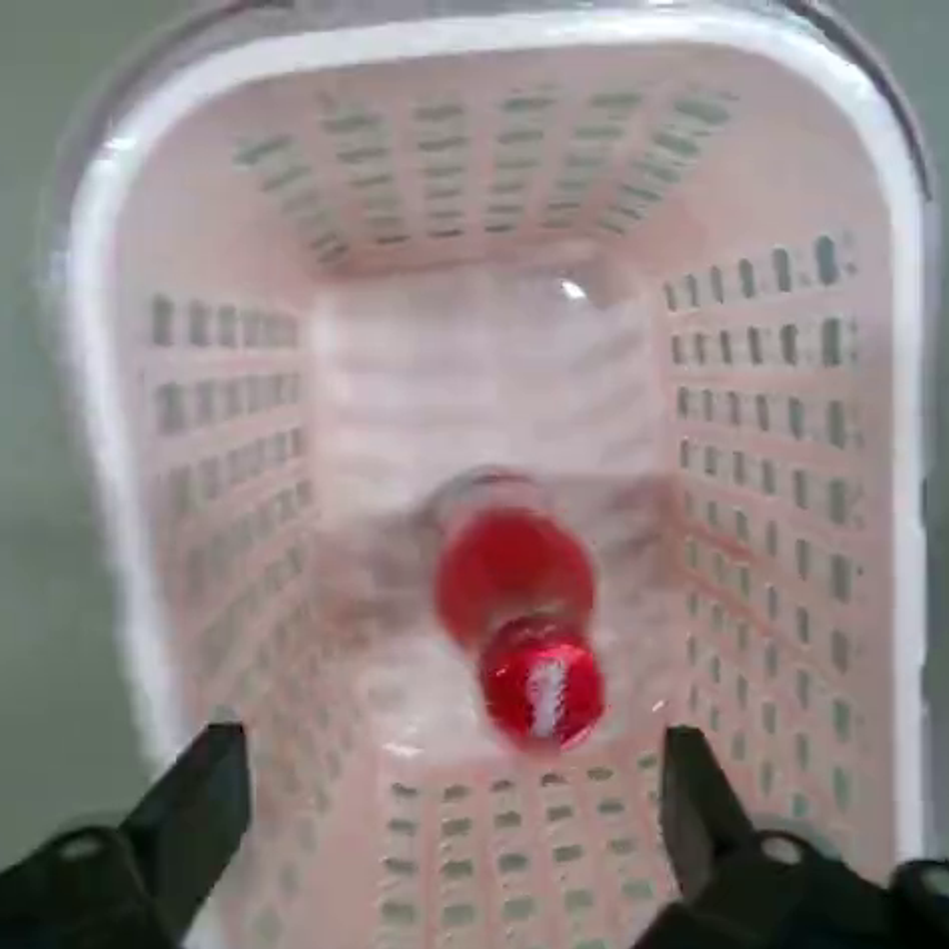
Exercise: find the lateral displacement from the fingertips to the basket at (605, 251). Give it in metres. About 0.051 m right.
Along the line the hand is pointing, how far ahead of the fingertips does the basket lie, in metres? The basket: 0.199 m.
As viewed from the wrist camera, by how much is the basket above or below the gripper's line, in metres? Jog 0.131 m up.
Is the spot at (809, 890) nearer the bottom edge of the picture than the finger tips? Yes.
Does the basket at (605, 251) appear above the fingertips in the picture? Yes.
